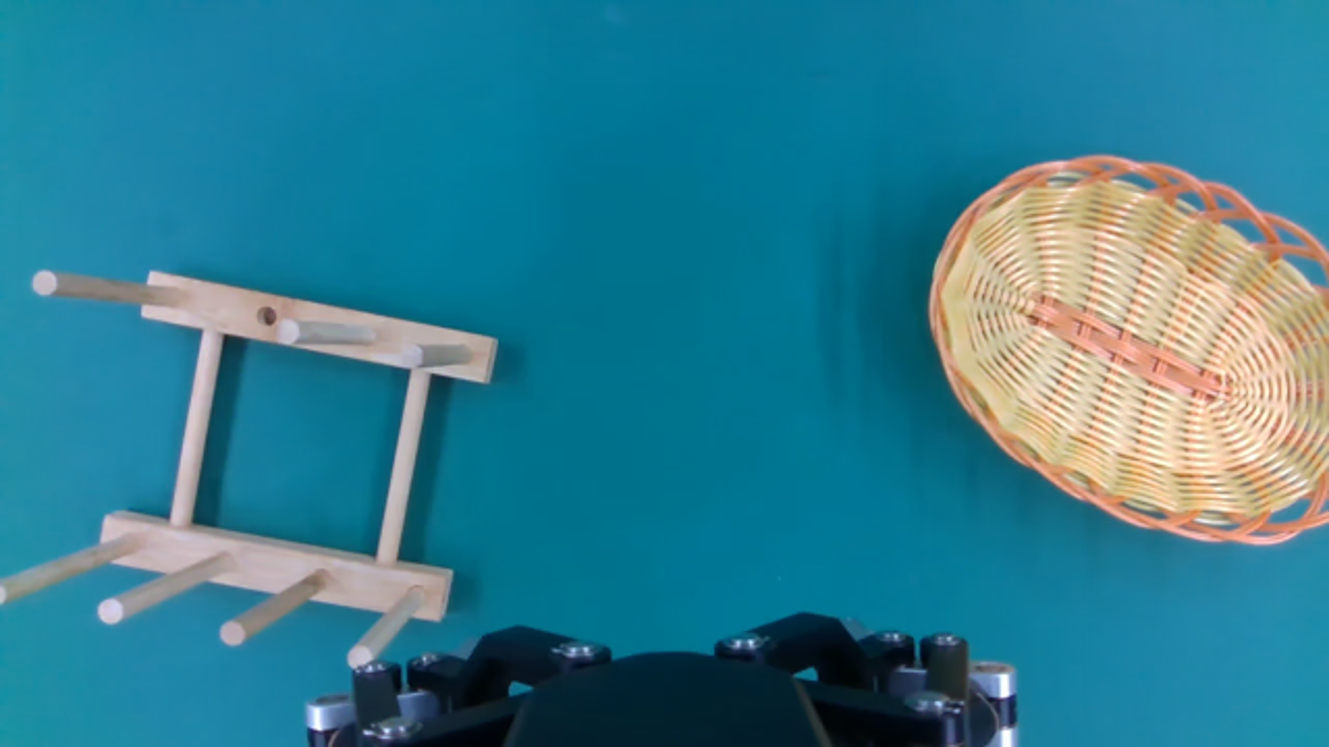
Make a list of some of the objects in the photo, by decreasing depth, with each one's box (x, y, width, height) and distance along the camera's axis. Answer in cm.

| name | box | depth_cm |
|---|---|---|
| oval wicker basket | [930, 158, 399, 386] | 44.5 |
| wooden dish rack | [0, 272, 496, 394] | 43.1 |

